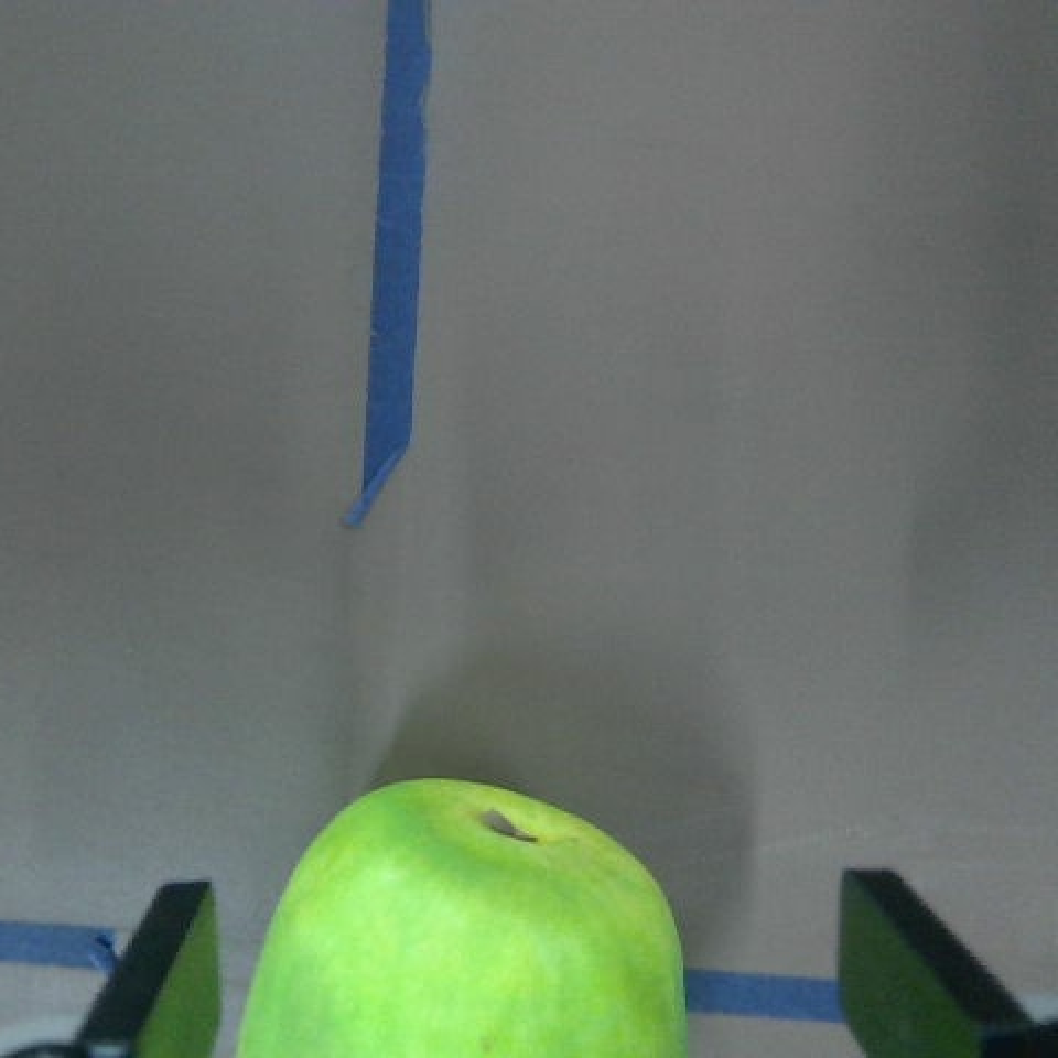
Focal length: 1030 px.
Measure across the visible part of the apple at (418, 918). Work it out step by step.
True span: about 7.6 cm
Edges: (274, 918), (673, 918)
Span in the image = 673 - 274 = 399 px
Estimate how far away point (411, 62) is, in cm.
21.7
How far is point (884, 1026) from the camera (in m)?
0.130
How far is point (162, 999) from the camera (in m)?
0.118
